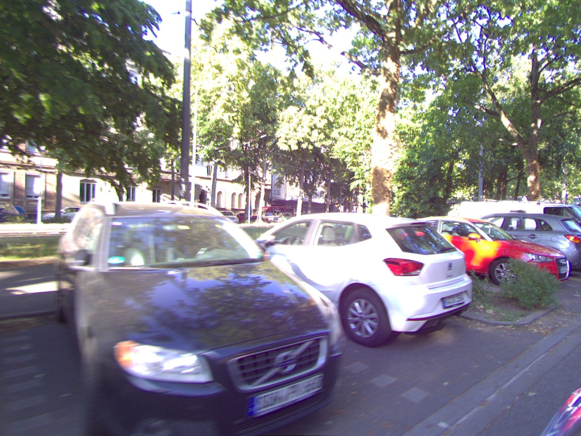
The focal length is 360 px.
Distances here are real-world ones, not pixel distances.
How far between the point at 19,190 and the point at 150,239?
34800 mm

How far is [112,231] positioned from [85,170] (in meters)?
9.81

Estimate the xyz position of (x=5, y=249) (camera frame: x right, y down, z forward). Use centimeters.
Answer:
(-668, 71, 853)

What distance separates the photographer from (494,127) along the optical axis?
56.9 feet

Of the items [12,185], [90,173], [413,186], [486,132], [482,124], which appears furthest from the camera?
[12,185]

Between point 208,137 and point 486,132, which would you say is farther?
point 208,137

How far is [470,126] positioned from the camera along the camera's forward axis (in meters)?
20.2

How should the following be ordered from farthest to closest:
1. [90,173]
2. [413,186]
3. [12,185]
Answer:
[12,185] > [413,186] > [90,173]

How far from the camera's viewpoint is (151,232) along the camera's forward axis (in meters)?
3.28

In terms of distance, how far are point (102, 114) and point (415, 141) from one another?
2552 centimetres

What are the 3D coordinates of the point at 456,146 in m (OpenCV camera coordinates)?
(9.02, -3.73, 19.44)

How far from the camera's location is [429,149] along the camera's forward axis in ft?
76.6

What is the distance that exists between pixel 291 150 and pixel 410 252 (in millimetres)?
30426

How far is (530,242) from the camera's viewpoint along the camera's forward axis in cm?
758

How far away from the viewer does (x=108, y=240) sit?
308 cm

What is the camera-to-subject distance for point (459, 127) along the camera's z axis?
56.8ft

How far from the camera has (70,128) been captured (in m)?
9.78

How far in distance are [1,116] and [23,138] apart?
0.94m

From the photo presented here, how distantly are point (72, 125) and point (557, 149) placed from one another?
2690 centimetres

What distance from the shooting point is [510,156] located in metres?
24.8

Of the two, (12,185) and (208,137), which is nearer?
(208,137)

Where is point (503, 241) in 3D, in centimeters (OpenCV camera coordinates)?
(457, 49, 770)

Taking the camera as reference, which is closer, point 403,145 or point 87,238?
point 87,238
